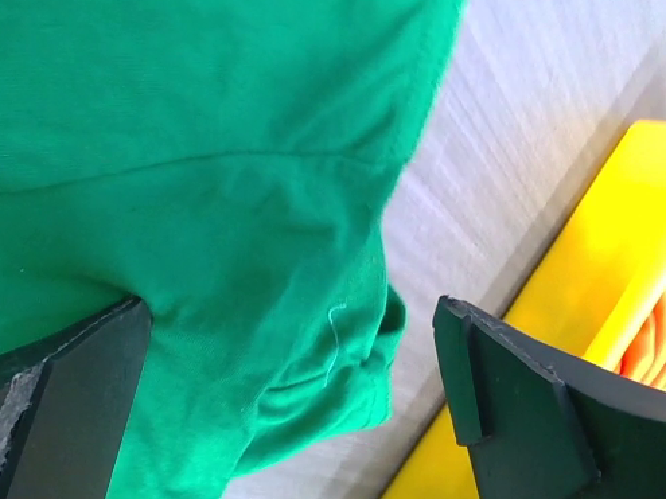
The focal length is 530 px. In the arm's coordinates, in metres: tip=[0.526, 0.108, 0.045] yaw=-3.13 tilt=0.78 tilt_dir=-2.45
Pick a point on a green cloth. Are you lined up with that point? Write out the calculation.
Green cloth: at (174, 114)
Spot straight below the gripper: (258, 292)
Offset right in the picture ≈ -0.018 m
Offset up in the picture ≈ 0.053 m
Picture right, in the arm's axes = (cos(yaw), sin(yaw)) = (cos(-3.13), sin(-3.13)) = (-1.000, -0.012)
Picture up, in the arm's axes = (-sin(yaw), cos(yaw)) = (0.012, -1.000)
Move = offset right × picture right + offset up × picture up = -0.018 × (-1.000, -0.012) + 0.053 × (0.012, -1.000) = (0.019, -0.053) m
New position = tip + move = (0.526, 0.108) + (0.019, -0.053) = (0.545, 0.055) m
Length of the move = √(0.019² + (-0.053)²) = 0.056 m
Lined up (within 0.02 m)? 0.056 ≥ 0.02, so no
